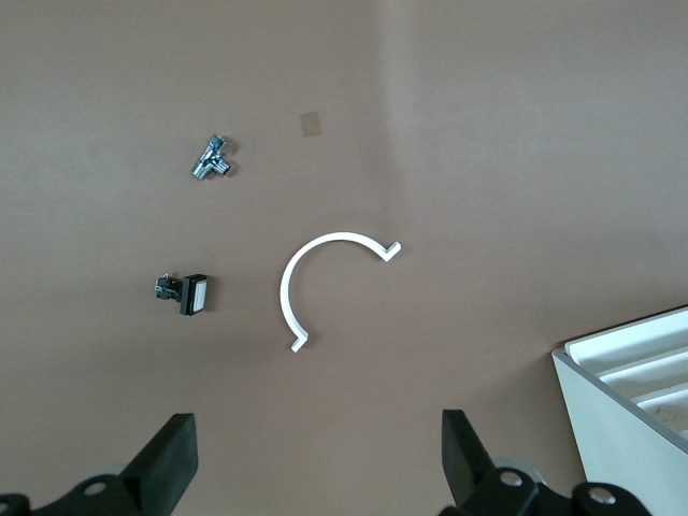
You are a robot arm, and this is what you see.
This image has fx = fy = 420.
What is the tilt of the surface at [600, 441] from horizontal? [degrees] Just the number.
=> 89
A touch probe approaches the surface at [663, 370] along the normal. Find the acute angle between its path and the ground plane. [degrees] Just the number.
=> 15
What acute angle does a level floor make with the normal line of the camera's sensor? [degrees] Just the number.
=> 82
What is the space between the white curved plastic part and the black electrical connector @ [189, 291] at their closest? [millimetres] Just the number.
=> 96
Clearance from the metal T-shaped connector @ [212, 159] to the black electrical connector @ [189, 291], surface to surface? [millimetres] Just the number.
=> 123
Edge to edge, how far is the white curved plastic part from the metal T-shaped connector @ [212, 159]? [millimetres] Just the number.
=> 136
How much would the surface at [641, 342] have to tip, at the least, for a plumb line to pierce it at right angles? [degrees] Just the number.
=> 10
